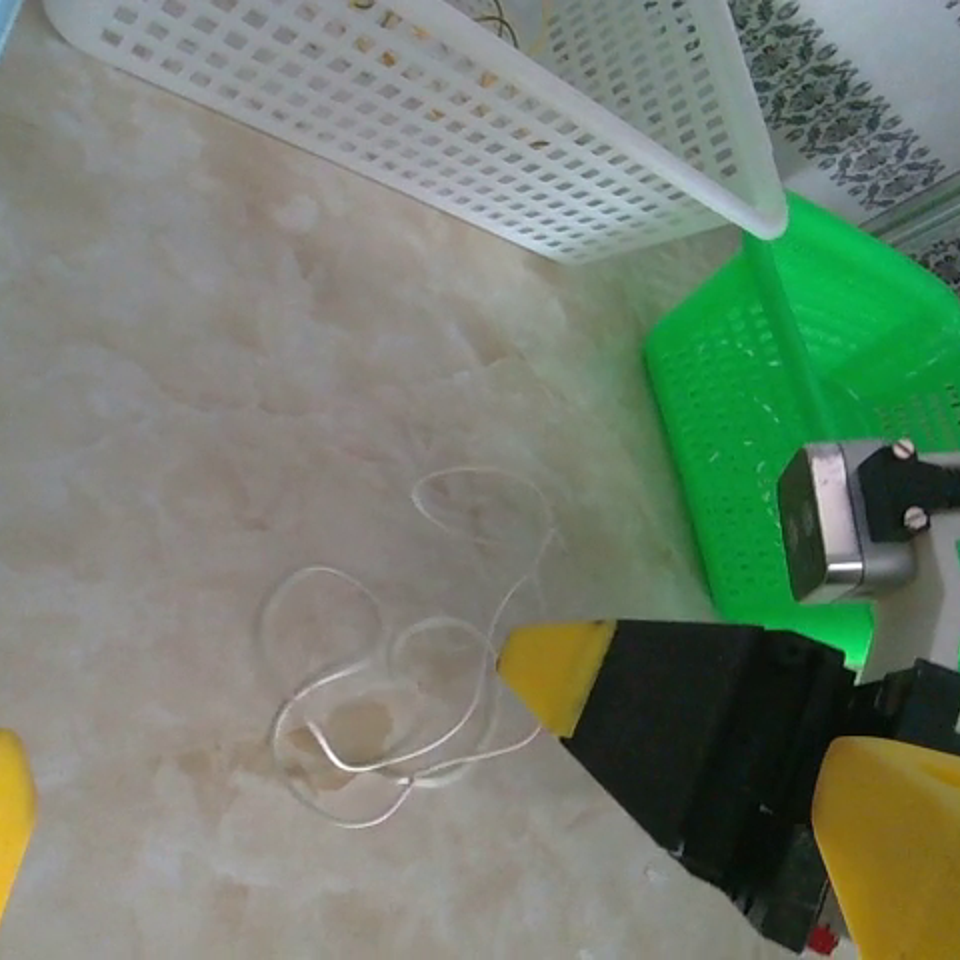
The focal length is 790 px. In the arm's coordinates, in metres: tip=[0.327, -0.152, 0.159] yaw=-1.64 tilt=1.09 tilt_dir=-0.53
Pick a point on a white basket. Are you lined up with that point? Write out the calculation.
White basket: pixel (615, 141)
Going straight down, the gripper lands at: (42, 824)
Error right in the image ≈ 0.115 m
Error up in the image ≈ 0.227 m
Image right, in the arm's axes = (cos(yaw), sin(yaw)) = (cos(-1.64), sin(-1.64)) = (-0.069, -0.998)
Image up, in the arm's axes = (-sin(yaw), cos(yaw)) = (0.998, -0.069)
Move = error right · image right + error up · image up = 0.115 · (-0.069, -0.998) + 0.227 · (0.998, -0.069) = (0.219, -0.130) m
Target = tip + move = (0.327, -0.152) + (0.219, -0.130) = (0.546, -0.282) m
Distance to move = √(0.219² + (-0.130)²) = 0.255 m
Lined up (within 0.02 m)? 0.255 ≥ 0.02, so no
